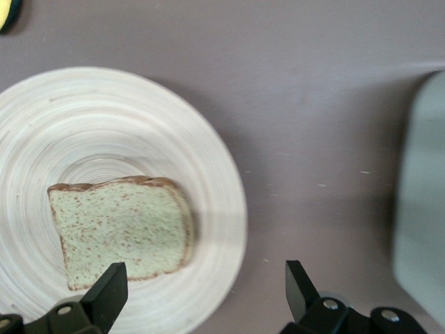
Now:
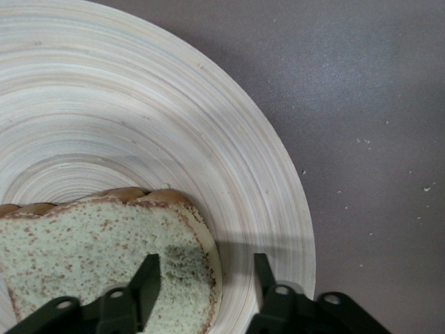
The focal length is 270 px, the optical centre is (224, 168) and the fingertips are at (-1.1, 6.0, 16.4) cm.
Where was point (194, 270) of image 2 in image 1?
[177, 225]
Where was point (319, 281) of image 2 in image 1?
[255, 241]
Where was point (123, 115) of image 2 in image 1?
[138, 132]
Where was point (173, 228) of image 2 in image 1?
[166, 199]
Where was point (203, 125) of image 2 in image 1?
[185, 140]
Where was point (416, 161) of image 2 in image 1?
[315, 168]
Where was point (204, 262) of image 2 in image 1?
[183, 220]
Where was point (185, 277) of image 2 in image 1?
[171, 230]
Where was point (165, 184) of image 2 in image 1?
[161, 174]
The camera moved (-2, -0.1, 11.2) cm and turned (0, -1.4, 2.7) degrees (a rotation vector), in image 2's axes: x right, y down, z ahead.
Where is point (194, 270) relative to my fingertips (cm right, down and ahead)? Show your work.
Same point in image 1: (177, 225)
Lens distortion: small
Corrected for the turn = (177, 225) rotated by (0, 1.4, -2.7) degrees = (186, 227)
Shift in y = 227 - 270 = -43 px
Pixels from centre = 227 - 168 = 59 px
Depth = (focal length × move down - pixels from centre × move ahead) / shift = (270 × (-0.1) - 59 × 11.2) / (-43) = (-27 - 660.8) / (-43) = -687.8 / (-43) = 16.0 cm
Right of the camera = (x - centre x) × depth / focal length = (194 - 224) × 16.0 / 270 = -1.8 cm
Down from the camera = (y - centre y) × depth / focal length = (270 - 168) × 16.0 / 270 = 6.0 cm
Offset = (right, down, depth) - fingertips = (-1.8, 6.0, 16.0) - (-1.1, 6.0, 16.4) = (-0.7, 0.0, -0.4) cm
Would closing now pinch that exact spot? yes
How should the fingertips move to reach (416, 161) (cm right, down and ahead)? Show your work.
Same point in image 1: (315, 168)
Lens distortion: small
Corrected for the turn = (315, 168) rotated by (0, 1.4, -2.7) degrees = (322, 164)
Shift in x = 322 - 416 = -94 px
Pixels from centre = 322 - 224 = 98 px
Depth = (focal length × move right - pixels from centre × move ahead) / shift = (270 × (-2) - 98 × 11.2) / (-94) = (-540 - 1097.6) / (-94) = -1637.6 / (-94) = 17.4 cm
Right of the camera = (x - centre x) × depth / focal length = (416 - 224) × 17.4 / 270 = 12.4 cm
Down from the camera = (y - centre y) × depth / focal length = (161 - 168) × 17.4 / 270 = -0.5 cm
Offset = (right, down, depth) - fingertips = (12.4, -0.5, 17.4) - (-1.1, 6.0, 16.4) = (13.5, -6.5, 1.0) cm
Would closing now pinch that exact spot? no
